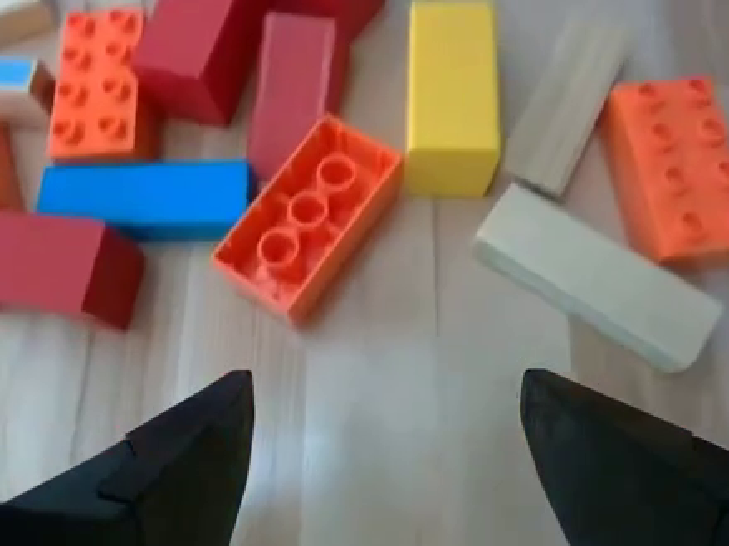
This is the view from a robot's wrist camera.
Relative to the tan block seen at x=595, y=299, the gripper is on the left.
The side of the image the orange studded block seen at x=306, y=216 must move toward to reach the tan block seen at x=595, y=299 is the right.
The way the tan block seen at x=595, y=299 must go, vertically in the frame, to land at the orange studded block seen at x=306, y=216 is up.
